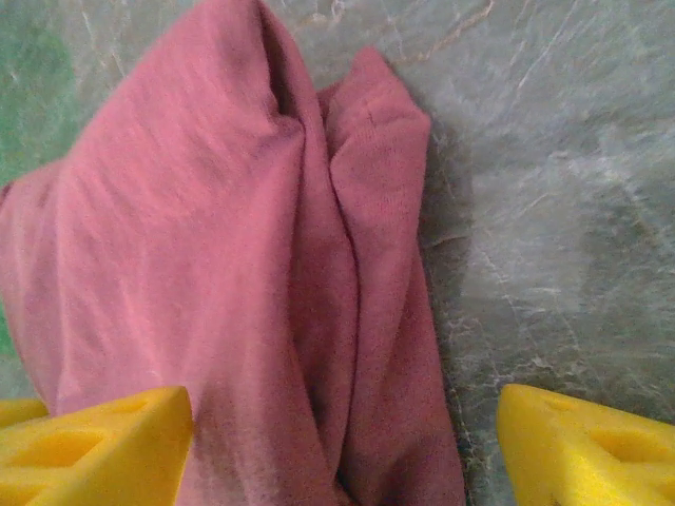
**Question:** What is the depth value of point (85, 449)? Give it in cm. Answer in a sentence.
**Answer:** That's 7.1 cm.

**Question:** how far is point (561, 114) from point (239, 191) in real life
Give it in cm. Tell me briefly.
**Answer:** ~7.7 cm

**Question:** Compare the depth of point (78, 51) and point (576, 388); which is closer to the camera? Answer in a sentence.
**Answer:** Point (576, 388) is closer to the camera.

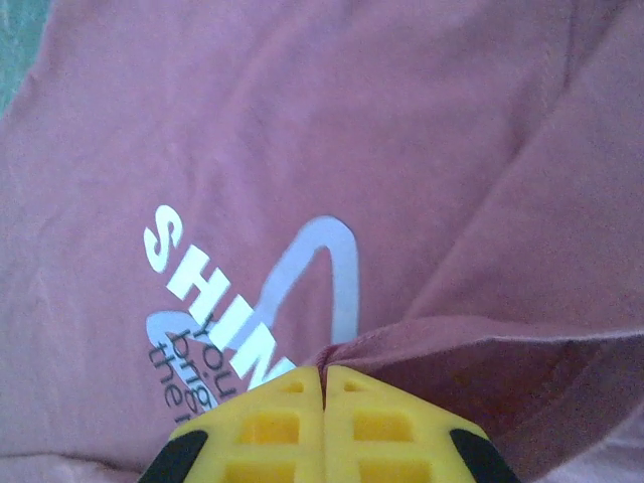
**Question:** What is the depth value of point (57, 242)? Give it in cm. Answer in a sentence.
**Answer:** That's 25.9 cm.

**Question:** how far is point (57, 242) from point (71, 414) in real life
Give it in cm. Tell me briefly.
**Answer:** ~12.3 cm

**Question:** Compare the depth of point (295, 77) and point (71, 414); which is closer to the camera? Answer in a sentence.
**Answer:** Point (295, 77) is closer to the camera.

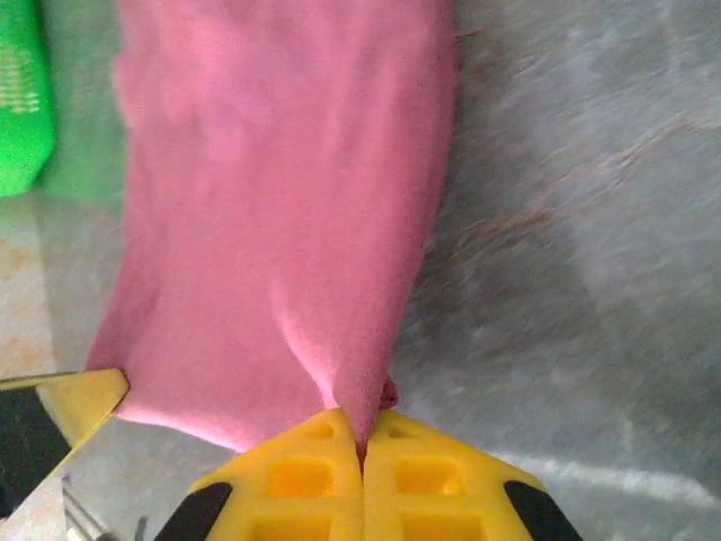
**Question:** What is the depth value of point (20, 154)? Give it in cm. Answer in a sentence.
**Answer:** That's 44.7 cm.

**Question:** how far is point (20, 154) from point (119, 141) in real life
Give it in cm. Tell me briefly.
**Answer:** ~21.0 cm

**Question:** Compare the depth of point (436, 63) and point (138, 244); which is closer to the camera? Answer in a sentence.
**Answer:** Point (436, 63) is closer to the camera.

